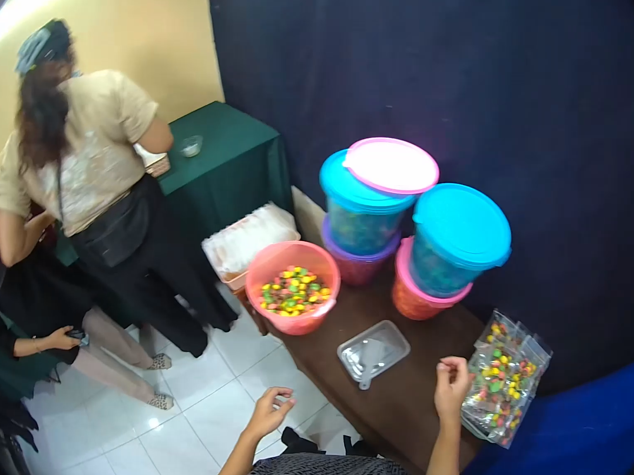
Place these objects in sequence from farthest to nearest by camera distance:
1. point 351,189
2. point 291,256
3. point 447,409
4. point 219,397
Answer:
point 219,397
point 291,256
point 351,189
point 447,409

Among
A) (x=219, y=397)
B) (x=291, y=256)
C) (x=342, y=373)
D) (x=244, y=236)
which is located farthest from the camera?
(x=219, y=397)

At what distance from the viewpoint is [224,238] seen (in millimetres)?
896

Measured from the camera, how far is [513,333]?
1.626ft

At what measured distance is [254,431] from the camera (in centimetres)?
31.8

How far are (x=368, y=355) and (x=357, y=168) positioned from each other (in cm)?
45.4

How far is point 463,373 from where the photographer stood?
1.012 ft

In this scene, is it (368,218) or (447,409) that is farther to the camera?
(368,218)

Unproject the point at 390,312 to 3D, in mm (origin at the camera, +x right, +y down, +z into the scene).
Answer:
(215, 222, 701)

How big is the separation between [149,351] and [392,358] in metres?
1.356

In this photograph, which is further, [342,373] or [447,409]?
[342,373]

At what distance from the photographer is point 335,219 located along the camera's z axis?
1.877 ft

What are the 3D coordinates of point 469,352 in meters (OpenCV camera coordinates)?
(0.395, 0.303, 0.526)

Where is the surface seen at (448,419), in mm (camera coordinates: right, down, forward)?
(200, 280, 275)

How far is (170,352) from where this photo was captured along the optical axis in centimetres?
117.6

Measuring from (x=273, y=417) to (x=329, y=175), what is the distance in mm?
479

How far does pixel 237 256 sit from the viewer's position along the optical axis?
82.8 cm

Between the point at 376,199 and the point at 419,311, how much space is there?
0.330 metres

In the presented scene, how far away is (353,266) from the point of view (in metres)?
0.691

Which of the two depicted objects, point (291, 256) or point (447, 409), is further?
point (291, 256)

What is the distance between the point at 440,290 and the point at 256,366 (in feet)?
3.295

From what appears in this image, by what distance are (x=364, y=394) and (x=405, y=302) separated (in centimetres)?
26.3

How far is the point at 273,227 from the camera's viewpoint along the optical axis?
89.0 cm
